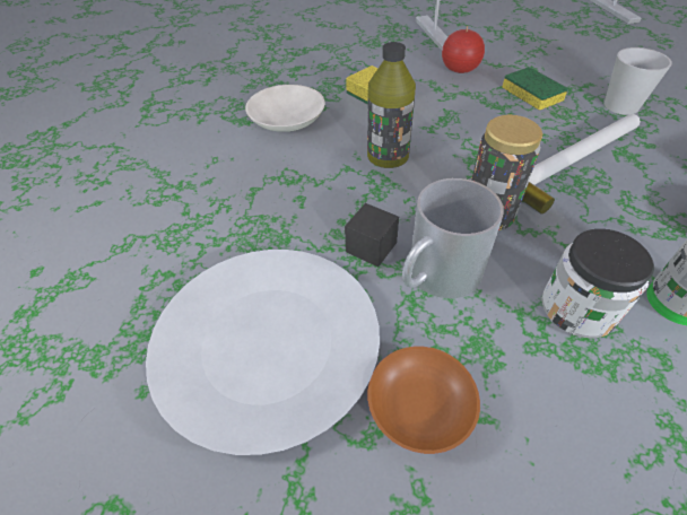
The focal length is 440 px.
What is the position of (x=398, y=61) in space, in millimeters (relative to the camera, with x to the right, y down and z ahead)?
(72, -257, 581)

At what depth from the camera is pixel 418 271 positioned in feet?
1.71

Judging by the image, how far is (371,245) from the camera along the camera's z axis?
1.766 feet

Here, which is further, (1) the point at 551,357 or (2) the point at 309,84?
(2) the point at 309,84

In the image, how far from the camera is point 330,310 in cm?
51.3

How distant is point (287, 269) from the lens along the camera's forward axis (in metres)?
0.55

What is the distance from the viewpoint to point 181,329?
49.6 cm

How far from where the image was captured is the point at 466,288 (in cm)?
51.6

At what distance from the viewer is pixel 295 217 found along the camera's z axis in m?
0.62

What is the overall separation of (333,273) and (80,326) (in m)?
0.30

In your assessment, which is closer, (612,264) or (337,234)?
(612,264)

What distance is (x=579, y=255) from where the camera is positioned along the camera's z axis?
43.7cm

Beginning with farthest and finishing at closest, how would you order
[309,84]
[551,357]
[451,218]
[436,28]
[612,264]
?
[436,28], [309,84], [451,218], [551,357], [612,264]

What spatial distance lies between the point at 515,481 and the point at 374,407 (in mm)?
140

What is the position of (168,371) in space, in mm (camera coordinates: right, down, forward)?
(-180, 117, 462)

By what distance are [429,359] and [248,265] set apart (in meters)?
0.24

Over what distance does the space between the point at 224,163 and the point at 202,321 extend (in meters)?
0.30
